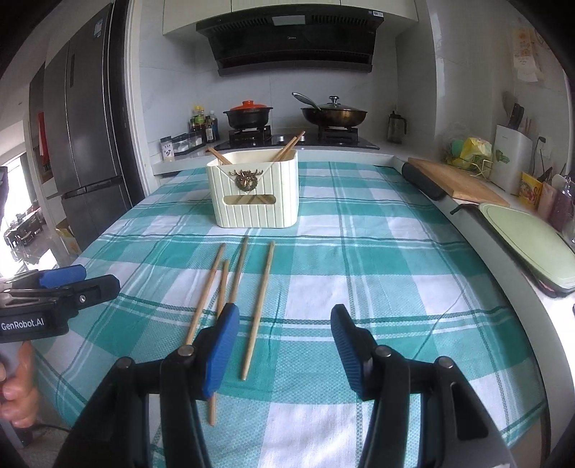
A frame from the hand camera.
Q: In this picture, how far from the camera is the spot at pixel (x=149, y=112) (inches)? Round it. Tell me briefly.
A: 29 inches, roughly.
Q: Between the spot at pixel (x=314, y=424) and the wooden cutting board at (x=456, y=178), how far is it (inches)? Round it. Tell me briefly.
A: About 25 inches.
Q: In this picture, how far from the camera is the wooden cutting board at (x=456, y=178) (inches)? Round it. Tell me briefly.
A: Roughly 17 inches.
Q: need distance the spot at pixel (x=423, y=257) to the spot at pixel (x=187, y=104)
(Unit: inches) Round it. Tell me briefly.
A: About 54 inches, straight-line.
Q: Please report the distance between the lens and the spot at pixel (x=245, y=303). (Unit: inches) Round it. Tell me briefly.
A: Close to 10 inches.
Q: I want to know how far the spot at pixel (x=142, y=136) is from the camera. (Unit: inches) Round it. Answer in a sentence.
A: It's about 28 inches away.
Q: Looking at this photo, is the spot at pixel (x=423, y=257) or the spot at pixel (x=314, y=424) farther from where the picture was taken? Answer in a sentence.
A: That would be the spot at pixel (x=423, y=257).
